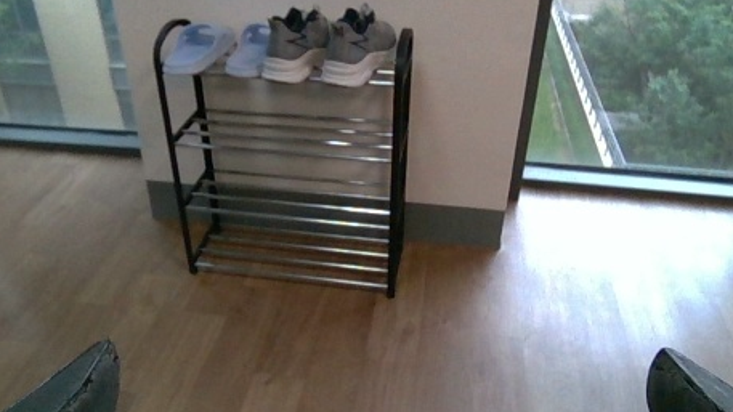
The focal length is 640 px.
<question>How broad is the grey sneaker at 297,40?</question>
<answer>Roughly 9.6cm.</answer>
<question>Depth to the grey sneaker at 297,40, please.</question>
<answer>About 111.1cm from the camera.</answer>
